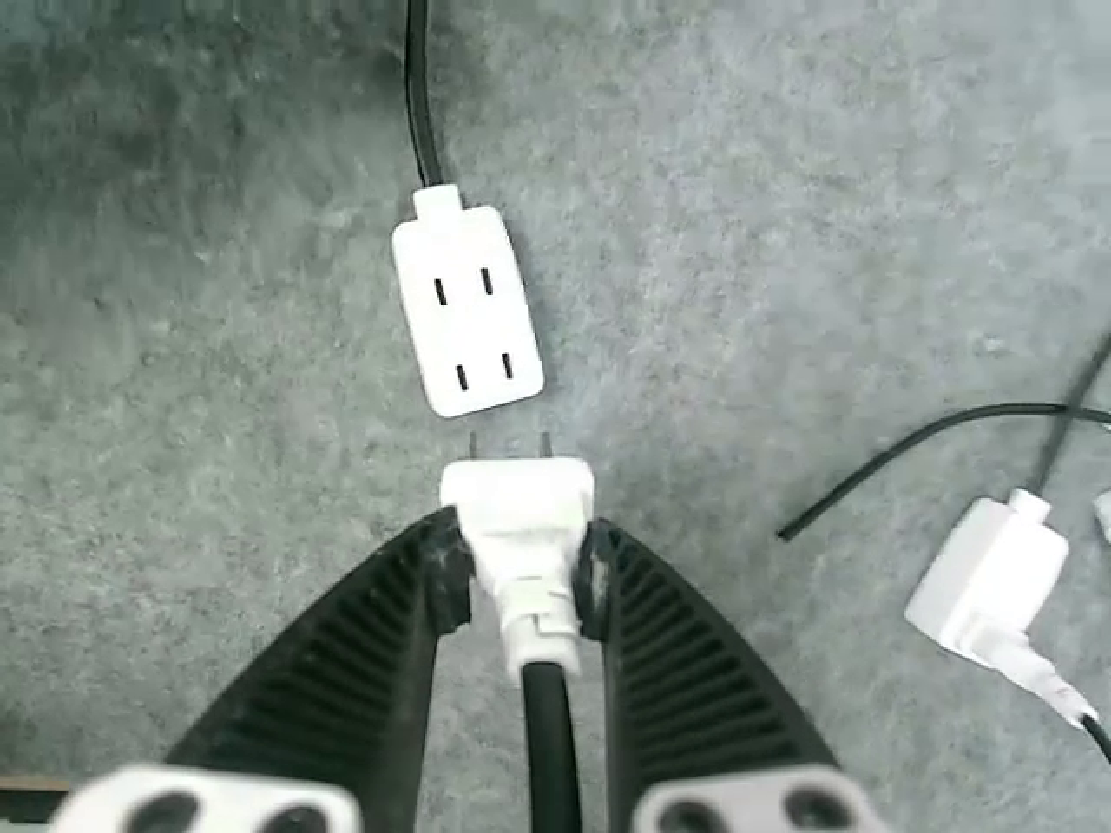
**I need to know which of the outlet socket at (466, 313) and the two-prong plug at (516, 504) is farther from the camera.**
The outlet socket.

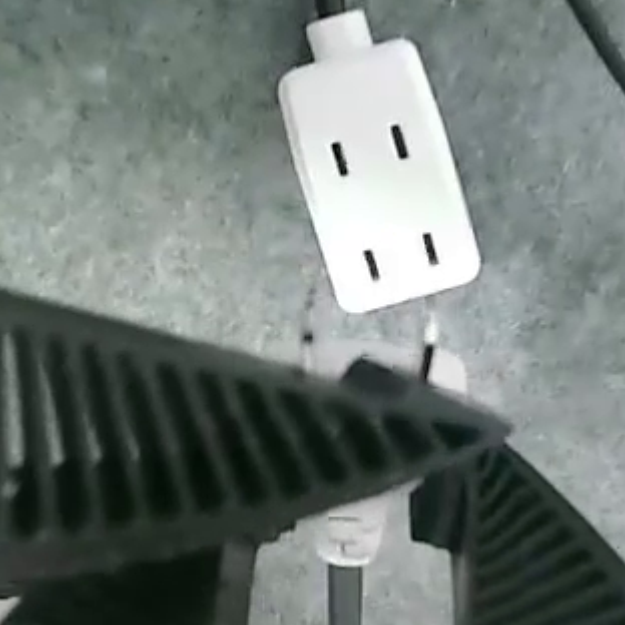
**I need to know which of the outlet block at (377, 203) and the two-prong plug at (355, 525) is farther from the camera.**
The outlet block.

